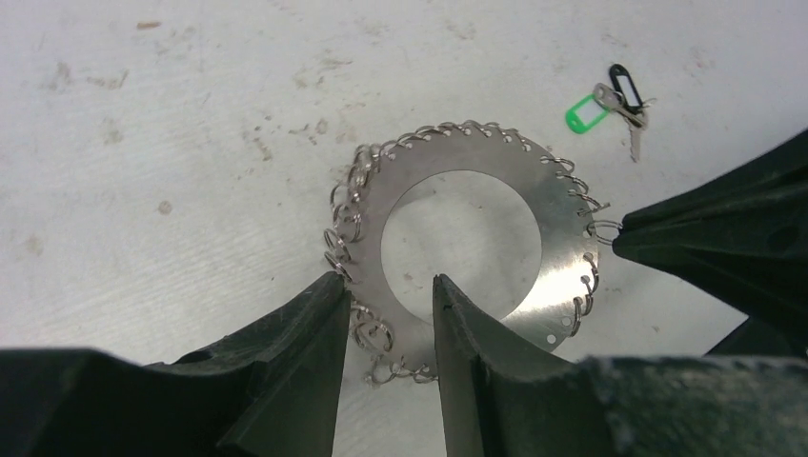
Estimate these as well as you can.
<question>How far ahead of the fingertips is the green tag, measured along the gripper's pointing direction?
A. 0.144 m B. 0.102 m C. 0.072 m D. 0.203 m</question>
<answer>D.</answer>
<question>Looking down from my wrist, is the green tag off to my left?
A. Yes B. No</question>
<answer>B.</answer>
